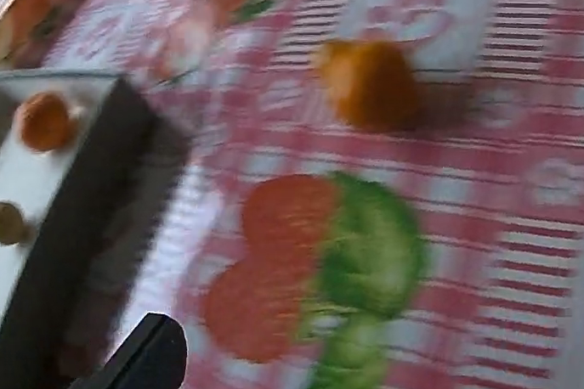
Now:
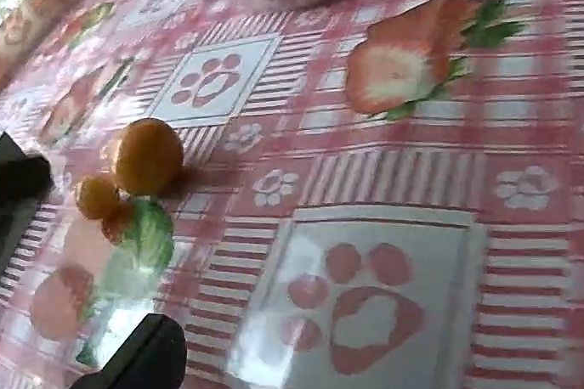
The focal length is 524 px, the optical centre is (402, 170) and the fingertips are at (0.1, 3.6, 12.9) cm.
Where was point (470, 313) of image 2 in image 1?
out of view
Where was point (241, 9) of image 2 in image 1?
out of view
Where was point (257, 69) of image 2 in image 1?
[479, 13]
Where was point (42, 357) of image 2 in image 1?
[234, 385]
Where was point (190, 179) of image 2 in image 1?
[430, 156]
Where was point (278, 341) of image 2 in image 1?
out of view
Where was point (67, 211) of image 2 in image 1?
[232, 179]
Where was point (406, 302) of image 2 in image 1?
out of view
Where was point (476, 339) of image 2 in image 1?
out of view
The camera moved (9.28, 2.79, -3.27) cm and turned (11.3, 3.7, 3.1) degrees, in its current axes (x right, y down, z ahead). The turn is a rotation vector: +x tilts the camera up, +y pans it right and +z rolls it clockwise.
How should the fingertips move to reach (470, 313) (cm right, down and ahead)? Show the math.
In image 1: out of view, so can't triangulate
Depth ≈ 14.2 cm
Right of the camera = (x − centre x) × depth ÷ focal length = (470 − 402) × 14.2 ÷ 524 = 1.8 cm
Down from the camera = (y − centre y) × depth ÷ focal length = (313 − 170) × 14.2 ÷ 524 = 3.9 cm
From the fingertips = (right, down, depth) − fingertips = (1.8, 3.9, 14.2) − (0.1, 3.6, 12.9) = (1.7, 0.3, 1.3) cm
Would the fingertips close on that exact spot? maybe
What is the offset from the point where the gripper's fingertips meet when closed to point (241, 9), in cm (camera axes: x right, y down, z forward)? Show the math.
In image 1: out of view, so can't triangulate
Depth ≈ 32.0 cm
Right of the camera ≈ -10.5 cm
Down from the camera ≈ -10.5 cm
From the fingertips = (right, down, depth) − fingertips = (-10.5, -10.5, 32.0) − (0.1, 3.6, 12.9) = (-10.6, -14.1, 19.1) cm
Would the fingertips close on that exact spot? no
